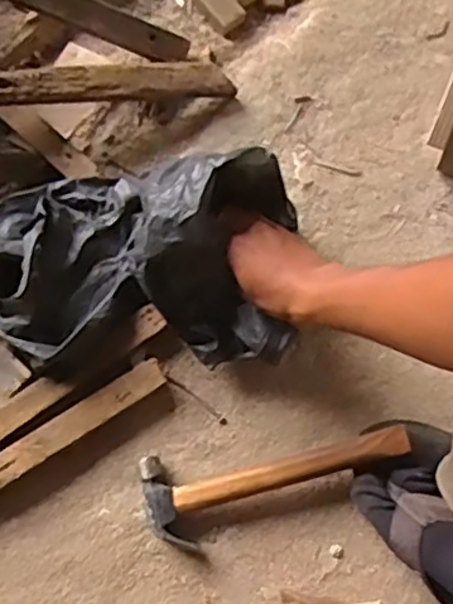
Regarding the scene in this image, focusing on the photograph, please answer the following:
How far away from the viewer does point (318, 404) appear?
696 mm

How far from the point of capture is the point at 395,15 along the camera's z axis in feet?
2.710

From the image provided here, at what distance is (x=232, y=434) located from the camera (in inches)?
26.72

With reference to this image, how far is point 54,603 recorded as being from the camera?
62.2cm

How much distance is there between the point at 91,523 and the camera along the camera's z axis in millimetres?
645

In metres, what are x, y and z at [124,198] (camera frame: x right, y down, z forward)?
(-0.101, -0.100, 0.719)

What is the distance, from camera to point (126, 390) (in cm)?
66.2

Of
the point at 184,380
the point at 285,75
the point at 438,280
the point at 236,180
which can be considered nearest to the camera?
the point at 438,280

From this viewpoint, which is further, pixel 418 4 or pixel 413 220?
pixel 418 4

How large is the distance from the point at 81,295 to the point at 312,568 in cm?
33.9

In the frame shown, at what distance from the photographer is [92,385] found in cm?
67.4

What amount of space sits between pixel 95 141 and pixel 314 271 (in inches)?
12.57

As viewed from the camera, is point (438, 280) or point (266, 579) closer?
point (438, 280)

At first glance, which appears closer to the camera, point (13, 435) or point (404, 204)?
point (13, 435)

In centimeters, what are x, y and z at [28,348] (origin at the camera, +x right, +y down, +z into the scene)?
(-18.0, 4.3, 64.3)

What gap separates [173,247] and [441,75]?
38.2 cm

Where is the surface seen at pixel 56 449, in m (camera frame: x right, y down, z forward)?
(-0.157, 0.136, 0.643)

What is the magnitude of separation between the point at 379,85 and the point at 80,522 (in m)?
0.551

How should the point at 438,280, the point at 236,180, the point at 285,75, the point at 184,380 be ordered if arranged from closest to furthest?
1. the point at 438,280
2. the point at 236,180
3. the point at 184,380
4. the point at 285,75

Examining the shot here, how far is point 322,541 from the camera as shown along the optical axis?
64.6 centimetres

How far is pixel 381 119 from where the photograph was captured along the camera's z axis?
2.588 ft

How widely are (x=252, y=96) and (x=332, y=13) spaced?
132mm

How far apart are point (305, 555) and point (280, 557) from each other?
0.078 feet
